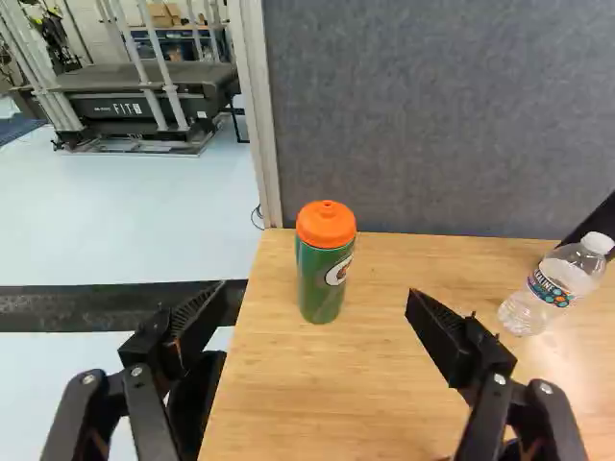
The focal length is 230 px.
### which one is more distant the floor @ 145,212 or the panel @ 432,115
The floor

